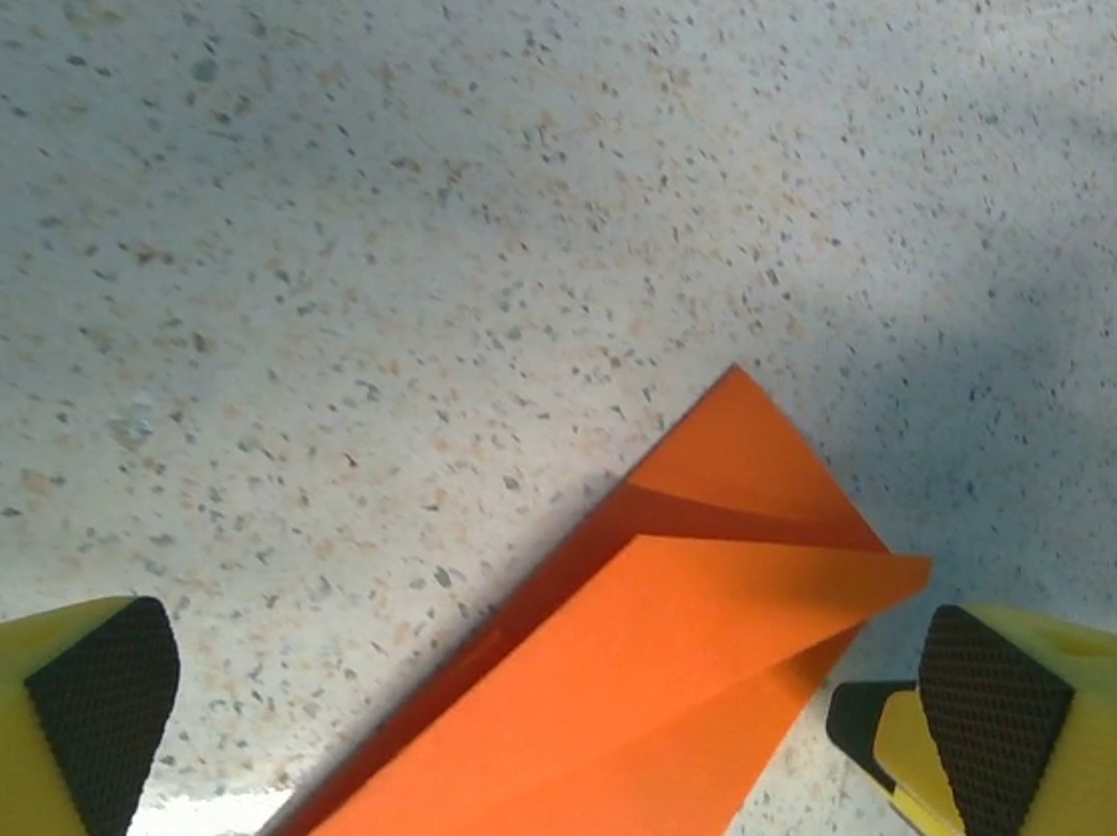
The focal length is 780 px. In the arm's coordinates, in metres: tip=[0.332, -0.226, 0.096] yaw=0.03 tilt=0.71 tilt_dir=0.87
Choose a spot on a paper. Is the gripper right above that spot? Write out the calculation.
Paper: at (676, 656)
Spot straight below the gripper: (352, 526)
Error right in the picture ≈ 0.074 m
Error up in the picture ≈ -0.035 m
Picture right, in the arm's axes = (cos(yaw), sin(yaw)) = (cos(0.03), sin(0.03)) = (1.000, 0.030)
Picture up, in the arm's axes = (-sin(yaw), cos(yaw)) = (-0.030, 1.000)
Move = error right × picture right + error up × picture up = 0.074 × (1.000, 0.030) + (-0.035) × (-0.030, 1.000) = (0.075, -0.033) m
Goal = tip + move = (0.332, -0.226) + (0.075, -0.033) = (0.407, -0.259) m
Length of the move = √(0.075² + (-0.033)²) = 0.082 m
Lined up (within 0.02 m)? 0.082 ≥ 0.02, so no
